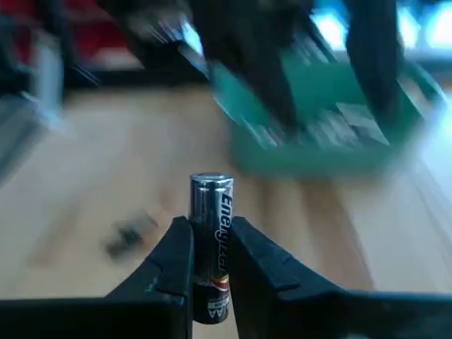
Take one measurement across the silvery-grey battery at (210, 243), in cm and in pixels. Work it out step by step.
True size ≈ 4.7 cm
Opposite edges: (208, 323), (212, 173)
Apparent size = √((212 - 208)² + (323 - 173)²) = 150 px
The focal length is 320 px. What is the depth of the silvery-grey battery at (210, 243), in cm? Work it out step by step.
Depth = focal length × true size / apparent size = 320 × 4.7 / 150 = 10.0 cm
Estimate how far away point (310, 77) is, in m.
0.40
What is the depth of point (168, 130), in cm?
43.9
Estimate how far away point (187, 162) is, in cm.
38.0
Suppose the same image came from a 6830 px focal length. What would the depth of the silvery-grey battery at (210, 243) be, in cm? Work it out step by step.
Depth = focal length × true size / apparent size = 6830 × 4.7 / 150 = 214.0 cm
